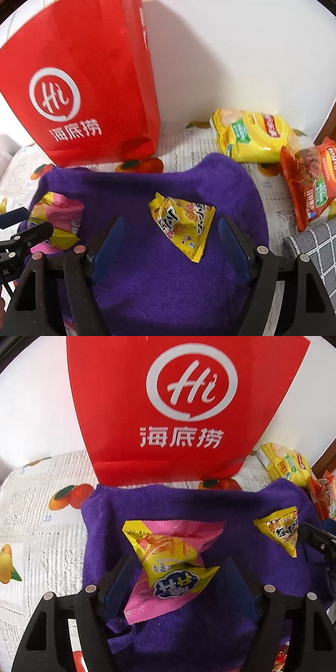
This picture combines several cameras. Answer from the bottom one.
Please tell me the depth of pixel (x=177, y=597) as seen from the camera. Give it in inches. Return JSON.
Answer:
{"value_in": 4.8}
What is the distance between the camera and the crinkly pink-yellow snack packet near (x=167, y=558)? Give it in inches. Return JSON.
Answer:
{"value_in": 4.5}
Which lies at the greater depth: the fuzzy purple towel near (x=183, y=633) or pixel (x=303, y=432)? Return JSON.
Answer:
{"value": "pixel (x=303, y=432)"}
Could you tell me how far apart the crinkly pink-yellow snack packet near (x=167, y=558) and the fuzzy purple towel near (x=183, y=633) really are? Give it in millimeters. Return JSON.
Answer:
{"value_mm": 98}
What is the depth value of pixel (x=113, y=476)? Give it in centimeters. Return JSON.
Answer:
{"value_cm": 20.9}
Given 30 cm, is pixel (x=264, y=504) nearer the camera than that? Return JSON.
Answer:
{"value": true}
